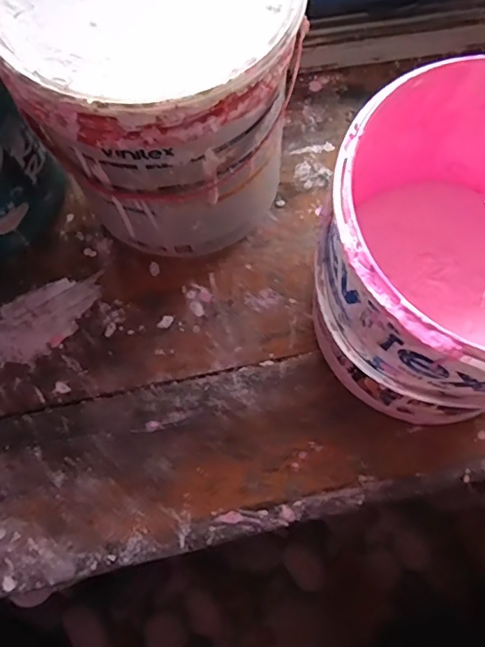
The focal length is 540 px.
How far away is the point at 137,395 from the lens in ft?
1.384

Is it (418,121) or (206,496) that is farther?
(206,496)

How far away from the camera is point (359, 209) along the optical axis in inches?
14.87

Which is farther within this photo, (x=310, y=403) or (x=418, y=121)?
(x=310, y=403)

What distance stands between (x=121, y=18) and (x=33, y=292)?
0.233 meters

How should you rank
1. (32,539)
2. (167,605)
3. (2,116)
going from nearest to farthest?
(2,116) → (32,539) → (167,605)

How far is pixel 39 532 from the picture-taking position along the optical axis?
0.398 meters

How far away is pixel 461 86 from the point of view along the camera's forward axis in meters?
0.295

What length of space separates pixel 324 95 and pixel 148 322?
10.42 inches

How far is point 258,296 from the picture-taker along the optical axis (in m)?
0.440

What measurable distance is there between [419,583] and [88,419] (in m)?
0.822

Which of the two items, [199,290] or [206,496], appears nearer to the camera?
[206,496]

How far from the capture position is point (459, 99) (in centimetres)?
30.7

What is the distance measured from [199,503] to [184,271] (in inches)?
6.94

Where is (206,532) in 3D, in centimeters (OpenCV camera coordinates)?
(-2.4, 14.4, 39.5)

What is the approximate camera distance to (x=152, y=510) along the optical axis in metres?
0.399

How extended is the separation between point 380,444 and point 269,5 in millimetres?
303

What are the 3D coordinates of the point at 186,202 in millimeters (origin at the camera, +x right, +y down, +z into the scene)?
(-38, -84, 373)

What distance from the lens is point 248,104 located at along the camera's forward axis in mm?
296

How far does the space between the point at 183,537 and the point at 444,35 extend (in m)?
0.489

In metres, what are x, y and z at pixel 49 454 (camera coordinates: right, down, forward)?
(-0.137, 0.092, 0.410)

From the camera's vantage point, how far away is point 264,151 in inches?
14.51

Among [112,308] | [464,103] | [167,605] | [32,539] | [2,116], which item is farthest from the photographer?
[167,605]
